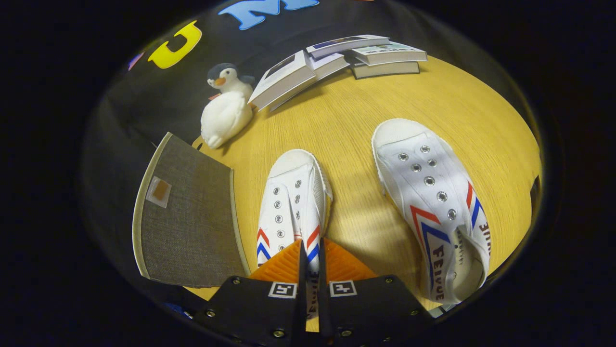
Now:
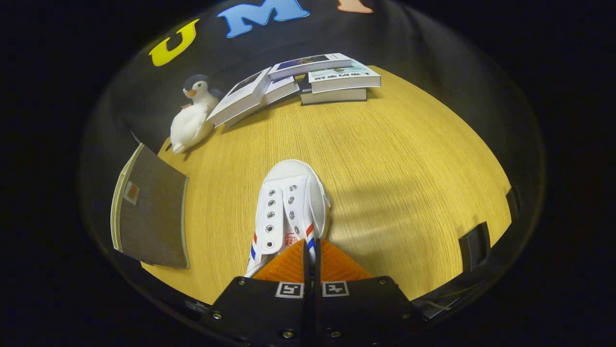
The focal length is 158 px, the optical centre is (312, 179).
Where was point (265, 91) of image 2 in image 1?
[313, 67]
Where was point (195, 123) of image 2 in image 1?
[233, 109]
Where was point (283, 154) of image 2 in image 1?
[365, 123]
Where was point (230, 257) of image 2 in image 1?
hidden
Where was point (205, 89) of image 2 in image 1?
[235, 77]
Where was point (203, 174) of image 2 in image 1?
[256, 161]
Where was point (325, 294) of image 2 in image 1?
on the gripper
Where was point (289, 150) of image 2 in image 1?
[370, 119]
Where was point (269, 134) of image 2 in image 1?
[335, 107]
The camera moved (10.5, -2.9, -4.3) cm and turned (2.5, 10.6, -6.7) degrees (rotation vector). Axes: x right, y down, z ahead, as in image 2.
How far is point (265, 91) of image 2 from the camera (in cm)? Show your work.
Match in image 1: (313, 67)
Lens distortion: too large to triangulate
Estimated depth ≈ 33.9 cm
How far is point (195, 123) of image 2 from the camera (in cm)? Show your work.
Match in image 1: (233, 109)
Lens distortion: too large to triangulate
Estimated depth ≈ 33.7 cm
